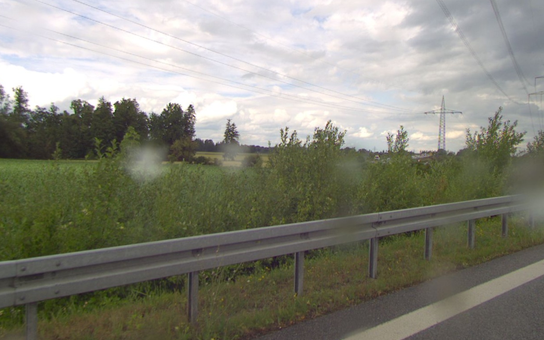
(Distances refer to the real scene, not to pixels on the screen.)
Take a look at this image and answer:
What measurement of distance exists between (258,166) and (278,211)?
4548 millimetres

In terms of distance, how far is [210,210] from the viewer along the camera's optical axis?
6708 mm

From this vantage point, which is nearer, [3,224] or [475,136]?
[3,224]

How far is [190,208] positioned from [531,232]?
605 centimetres

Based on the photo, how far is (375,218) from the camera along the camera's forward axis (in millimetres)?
8799

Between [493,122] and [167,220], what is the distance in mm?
16673

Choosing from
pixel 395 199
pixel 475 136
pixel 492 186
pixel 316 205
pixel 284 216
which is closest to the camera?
pixel 284 216

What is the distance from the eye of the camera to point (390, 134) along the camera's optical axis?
47.7 ft

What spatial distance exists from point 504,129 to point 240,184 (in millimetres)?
14204

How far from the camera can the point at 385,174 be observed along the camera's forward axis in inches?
382

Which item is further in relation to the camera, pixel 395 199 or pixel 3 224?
pixel 395 199

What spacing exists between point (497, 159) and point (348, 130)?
7485 millimetres

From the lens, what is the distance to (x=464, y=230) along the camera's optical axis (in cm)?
875

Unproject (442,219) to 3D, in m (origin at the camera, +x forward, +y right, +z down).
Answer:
(6.53, 2.45, 0.69)

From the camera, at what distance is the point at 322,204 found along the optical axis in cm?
797

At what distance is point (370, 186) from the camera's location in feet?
30.9

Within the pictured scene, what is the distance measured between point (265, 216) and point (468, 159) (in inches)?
500

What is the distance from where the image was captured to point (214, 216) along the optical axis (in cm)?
667

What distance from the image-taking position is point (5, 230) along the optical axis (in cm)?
577

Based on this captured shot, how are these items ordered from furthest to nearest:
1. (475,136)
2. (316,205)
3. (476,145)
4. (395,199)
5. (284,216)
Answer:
(475,136)
(476,145)
(395,199)
(316,205)
(284,216)

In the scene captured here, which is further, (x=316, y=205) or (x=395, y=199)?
(x=395, y=199)

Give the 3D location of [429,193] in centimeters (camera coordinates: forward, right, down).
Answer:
(1135, 397, 57)

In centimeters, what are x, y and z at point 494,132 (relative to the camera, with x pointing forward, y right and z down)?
(1840, 906, -149)
